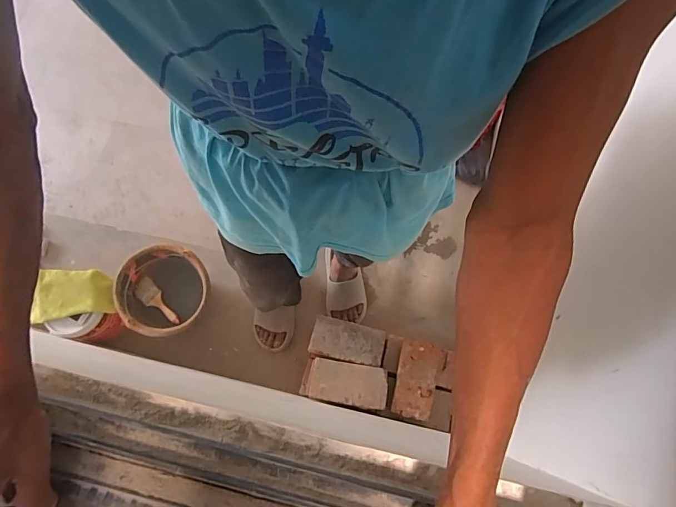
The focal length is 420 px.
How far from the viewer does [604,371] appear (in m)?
0.493

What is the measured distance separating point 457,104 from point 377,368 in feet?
2.975

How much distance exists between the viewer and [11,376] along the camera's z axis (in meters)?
0.355

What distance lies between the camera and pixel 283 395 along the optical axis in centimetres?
100.7

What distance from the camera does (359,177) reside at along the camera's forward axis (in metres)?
0.428

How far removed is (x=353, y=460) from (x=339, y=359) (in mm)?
667

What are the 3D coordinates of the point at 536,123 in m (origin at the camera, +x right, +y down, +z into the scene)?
(0.122, -0.081, 0.259)

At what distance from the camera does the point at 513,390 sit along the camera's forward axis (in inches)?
12.41

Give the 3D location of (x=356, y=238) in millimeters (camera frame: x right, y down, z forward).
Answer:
(23, -19, 530)

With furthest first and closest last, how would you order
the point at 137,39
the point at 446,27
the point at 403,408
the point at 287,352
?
the point at 287,352 > the point at 403,408 > the point at 137,39 > the point at 446,27

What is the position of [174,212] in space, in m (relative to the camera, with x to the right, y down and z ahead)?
(-0.589, -0.147, 1.506)

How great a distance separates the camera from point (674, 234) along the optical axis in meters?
0.437

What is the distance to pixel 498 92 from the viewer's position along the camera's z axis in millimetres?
254

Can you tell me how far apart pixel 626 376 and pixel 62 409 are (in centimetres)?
58.6

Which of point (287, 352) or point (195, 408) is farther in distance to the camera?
point (287, 352)

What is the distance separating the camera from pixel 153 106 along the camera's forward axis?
66.55 inches

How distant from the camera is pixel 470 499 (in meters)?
0.316

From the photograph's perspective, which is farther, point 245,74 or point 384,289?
point 384,289

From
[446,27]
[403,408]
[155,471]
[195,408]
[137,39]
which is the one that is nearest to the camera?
[446,27]

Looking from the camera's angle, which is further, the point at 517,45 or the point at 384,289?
the point at 384,289

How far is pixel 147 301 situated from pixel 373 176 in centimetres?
95.7

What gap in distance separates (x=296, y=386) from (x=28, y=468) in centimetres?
86.1

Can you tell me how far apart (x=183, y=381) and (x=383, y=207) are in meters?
0.678
